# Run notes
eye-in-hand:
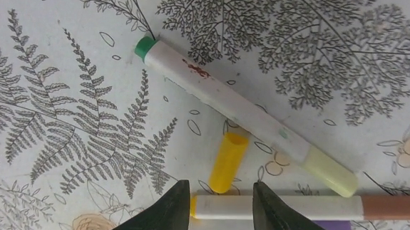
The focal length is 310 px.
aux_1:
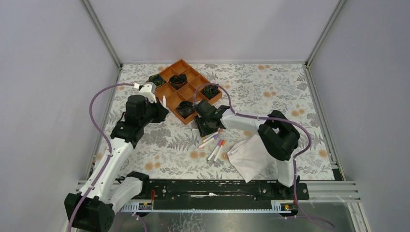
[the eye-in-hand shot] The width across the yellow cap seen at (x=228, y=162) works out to 12 mm.
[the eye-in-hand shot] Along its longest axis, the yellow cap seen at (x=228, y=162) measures 33 mm.
